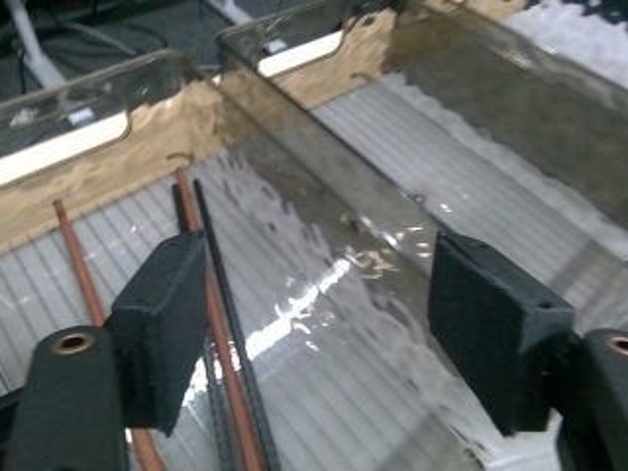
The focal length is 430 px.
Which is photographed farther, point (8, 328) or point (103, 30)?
point (103, 30)

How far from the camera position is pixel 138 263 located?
9.10 inches

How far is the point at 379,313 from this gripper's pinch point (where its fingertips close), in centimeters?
10.0

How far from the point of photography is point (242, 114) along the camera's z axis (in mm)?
214

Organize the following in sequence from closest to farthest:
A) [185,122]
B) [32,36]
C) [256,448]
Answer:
[256,448]
[185,122]
[32,36]

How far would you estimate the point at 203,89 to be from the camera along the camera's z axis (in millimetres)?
234

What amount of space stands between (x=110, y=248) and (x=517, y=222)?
0.26 m

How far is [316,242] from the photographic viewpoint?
0.22 meters

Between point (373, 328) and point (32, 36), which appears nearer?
point (373, 328)

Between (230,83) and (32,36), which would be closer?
(230,83)

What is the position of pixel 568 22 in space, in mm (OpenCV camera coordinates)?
(231, -195, 404)

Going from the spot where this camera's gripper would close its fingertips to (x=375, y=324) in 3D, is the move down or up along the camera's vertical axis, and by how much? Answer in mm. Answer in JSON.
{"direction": "down", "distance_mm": 38}

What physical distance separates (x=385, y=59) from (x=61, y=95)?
252 millimetres

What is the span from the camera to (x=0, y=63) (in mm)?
1321

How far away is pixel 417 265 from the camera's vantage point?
0.17 metres

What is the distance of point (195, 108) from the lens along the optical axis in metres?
0.25

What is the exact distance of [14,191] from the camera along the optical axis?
21.4 centimetres

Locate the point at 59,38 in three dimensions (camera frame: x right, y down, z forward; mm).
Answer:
(-891, -693, 1411)

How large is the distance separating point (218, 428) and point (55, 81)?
1.45 m

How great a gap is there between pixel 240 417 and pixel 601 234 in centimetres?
26.4

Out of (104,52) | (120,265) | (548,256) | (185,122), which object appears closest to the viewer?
(120,265)

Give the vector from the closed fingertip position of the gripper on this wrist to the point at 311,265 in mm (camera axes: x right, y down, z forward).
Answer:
(-4, 10, 120)

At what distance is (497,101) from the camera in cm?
30.2

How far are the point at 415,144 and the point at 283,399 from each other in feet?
0.70

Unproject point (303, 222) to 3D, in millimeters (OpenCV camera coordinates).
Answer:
(-6, -7, 217)

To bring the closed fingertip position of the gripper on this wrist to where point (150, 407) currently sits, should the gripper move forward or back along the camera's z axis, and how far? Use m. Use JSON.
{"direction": "back", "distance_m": 0.042}

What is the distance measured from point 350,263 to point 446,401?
7.8 cm
